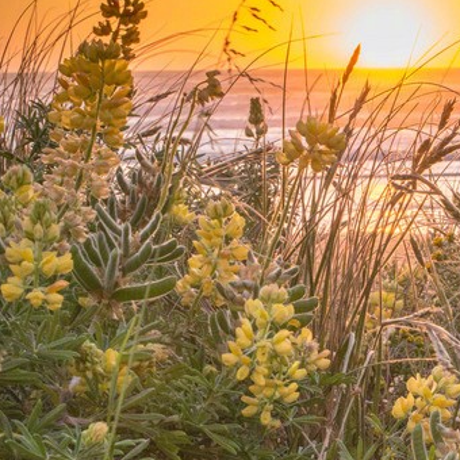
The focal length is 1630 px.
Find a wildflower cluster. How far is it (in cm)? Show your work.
Position in the image: (85, 129)
Endpoints: (73, 232), (102, 42)
Span in pixels = sqrt((102 - 73)^2 + (232 - 42)^2) = 192 px
Real span: about 15.6 cm
Distance = focal length * real span / span in pixels = 1630 * 15.6 / 192 = 132.4 cm
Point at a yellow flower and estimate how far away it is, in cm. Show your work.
Position in the image: (272, 355)
Endpoints: (271, 425), (272, 284)
Span in pixels = sqrt((272 - 271)^2 + (425 - 284)^2) = 141 px
Real span: about 11.4 cm
Distance = focal length * real span / span in pixels = 1630 * 11.4 / 141 = 131.8 cm
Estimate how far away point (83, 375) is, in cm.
124.5
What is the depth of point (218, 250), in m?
1.405
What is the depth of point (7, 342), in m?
1.205
